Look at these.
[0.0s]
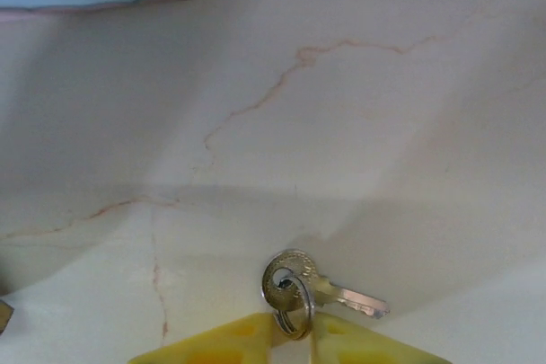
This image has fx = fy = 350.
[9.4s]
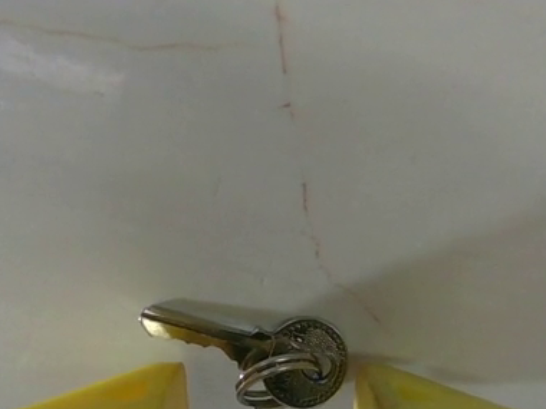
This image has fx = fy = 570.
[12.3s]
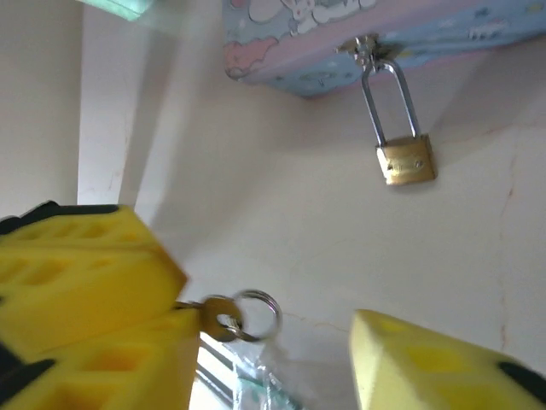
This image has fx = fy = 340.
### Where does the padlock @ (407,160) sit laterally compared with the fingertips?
75 millimeters right

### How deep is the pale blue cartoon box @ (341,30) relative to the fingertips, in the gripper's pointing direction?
106 millimeters

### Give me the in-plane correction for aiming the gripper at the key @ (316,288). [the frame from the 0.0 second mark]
6 millimeters right / 12 millimeters up

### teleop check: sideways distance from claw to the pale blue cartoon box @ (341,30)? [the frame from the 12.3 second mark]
30 millimeters right

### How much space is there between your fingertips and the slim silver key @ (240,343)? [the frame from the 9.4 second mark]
10 millimeters

